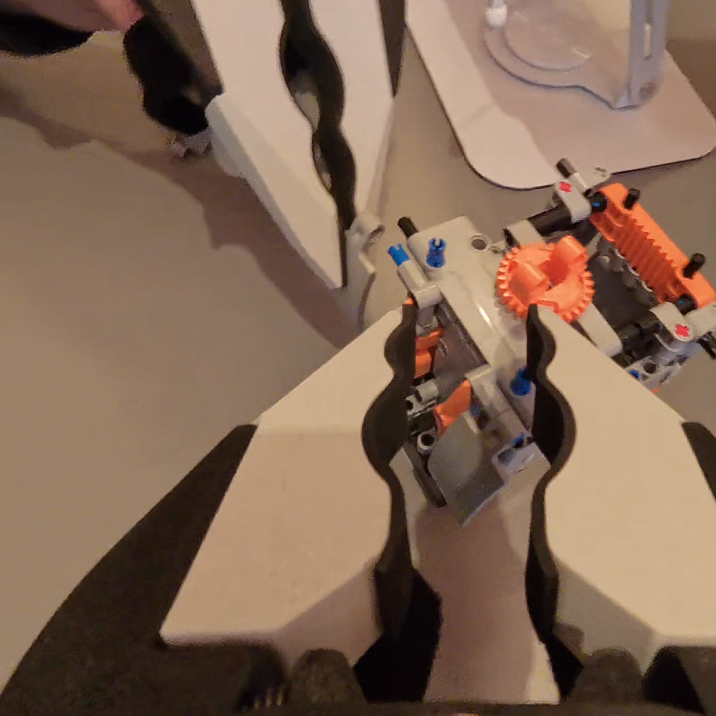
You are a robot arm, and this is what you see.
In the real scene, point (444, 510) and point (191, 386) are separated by 12.4 cm, point to point.
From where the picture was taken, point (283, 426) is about 9.7 cm away.
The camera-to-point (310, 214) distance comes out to 18.4 cm.
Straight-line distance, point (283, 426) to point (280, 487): 1.4 cm.
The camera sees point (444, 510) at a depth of 23.1 cm.
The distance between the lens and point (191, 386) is 26.6 cm.
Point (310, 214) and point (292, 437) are 10.7 cm apart.
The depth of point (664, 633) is 5.6 cm.
